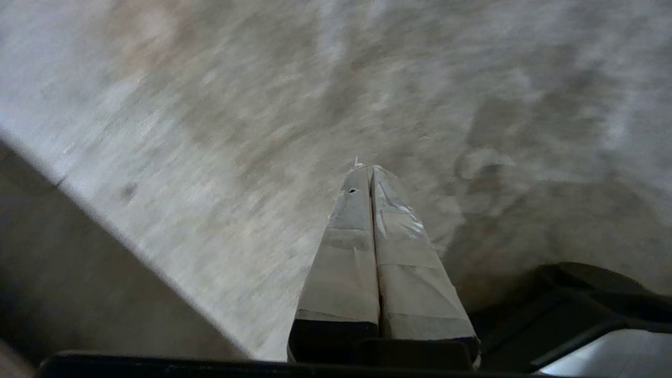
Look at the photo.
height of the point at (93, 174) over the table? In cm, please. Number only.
0.0

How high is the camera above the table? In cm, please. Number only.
51.4

